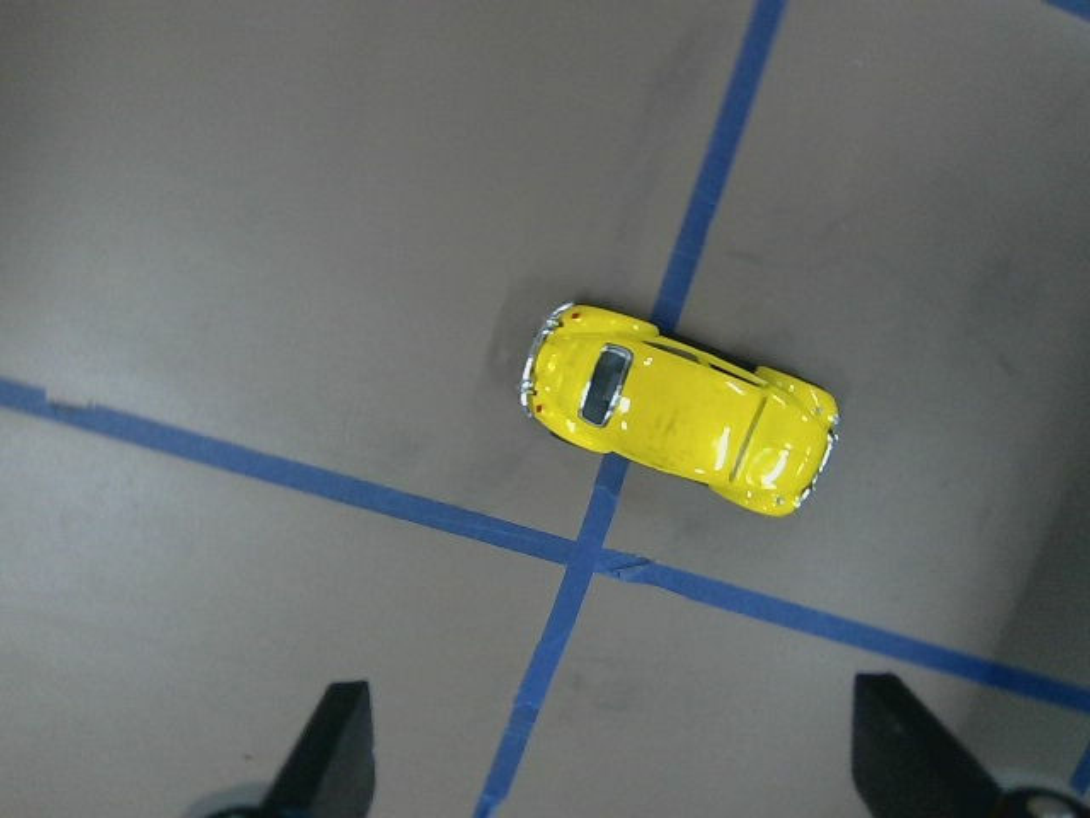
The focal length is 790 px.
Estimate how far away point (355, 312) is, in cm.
26.6
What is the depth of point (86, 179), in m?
0.250
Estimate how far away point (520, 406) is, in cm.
27.9
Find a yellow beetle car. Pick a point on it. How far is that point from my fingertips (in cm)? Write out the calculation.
Where the fingertips would meet: pixel (608, 700), depth ≈ 16.0 cm
Yellow beetle car: pixel (610, 384), depth ≈ 24.9 cm
Ahead = object depth − fingertip depth = 24.9 − 16.0 = 8.9 cm
Right of the fingertips ≈ 0.7 cm
Down from the fingertips ≈ -6.6 cm
Total distance = √(ahead² + right² + down²) = √(8.9² + 0.7² + (-6.6)²) = 11.1 cm
